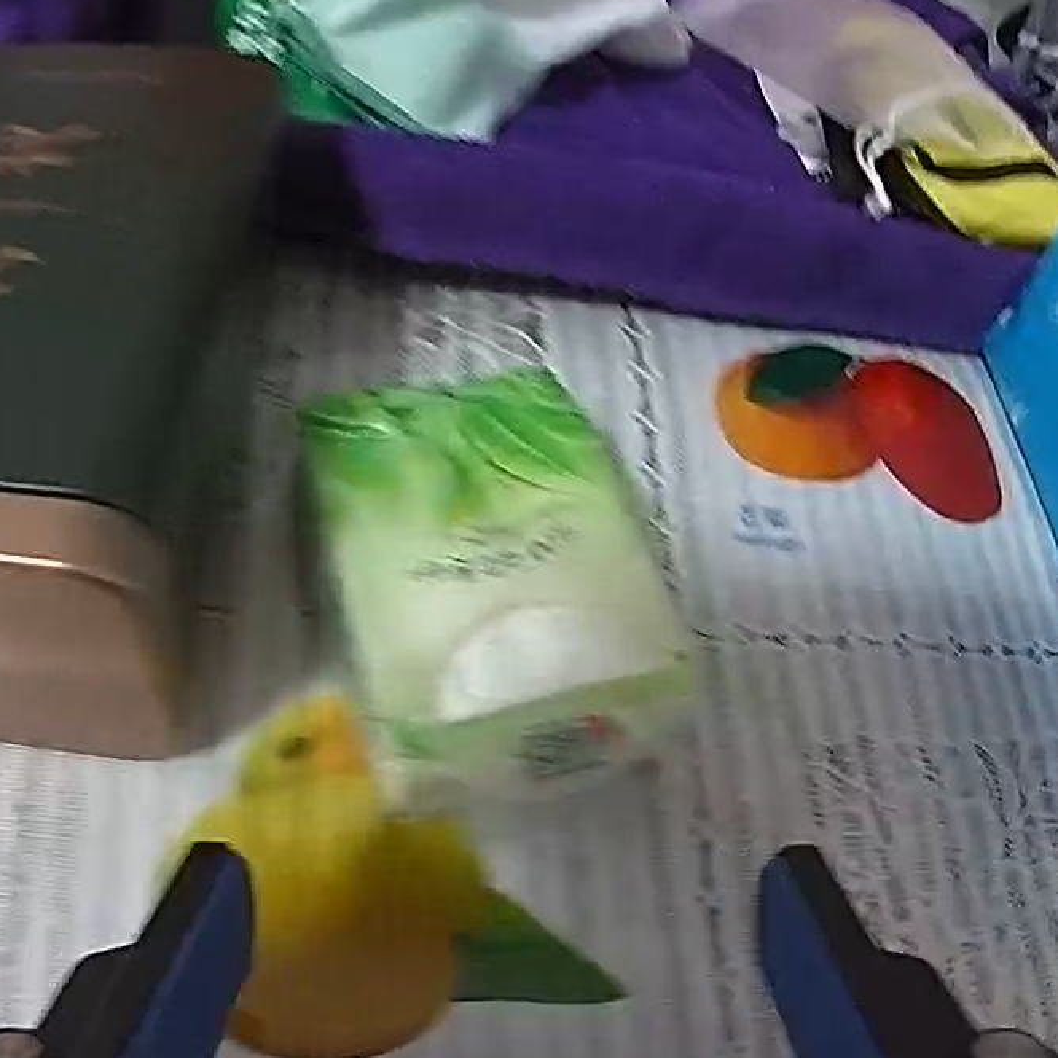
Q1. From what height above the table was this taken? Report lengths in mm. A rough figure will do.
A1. It's 159 mm up.

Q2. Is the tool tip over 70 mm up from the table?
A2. No

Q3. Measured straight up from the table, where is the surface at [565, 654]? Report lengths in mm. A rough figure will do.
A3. Its height is 25 mm.

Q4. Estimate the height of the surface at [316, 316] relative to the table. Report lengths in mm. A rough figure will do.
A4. It's 0 mm up.

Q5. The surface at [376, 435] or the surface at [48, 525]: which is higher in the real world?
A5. The surface at [48, 525] is higher.

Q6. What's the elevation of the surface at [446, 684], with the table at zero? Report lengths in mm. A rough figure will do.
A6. It's 21 mm up.

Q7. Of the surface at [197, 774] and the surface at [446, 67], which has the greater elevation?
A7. The surface at [446, 67] is higher.

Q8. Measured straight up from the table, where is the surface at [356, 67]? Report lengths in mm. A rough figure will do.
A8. Its height is 32 mm.

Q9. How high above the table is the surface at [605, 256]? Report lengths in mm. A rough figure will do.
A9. Its height is 18 mm.

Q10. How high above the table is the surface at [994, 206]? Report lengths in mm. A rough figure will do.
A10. Its height is 38 mm.

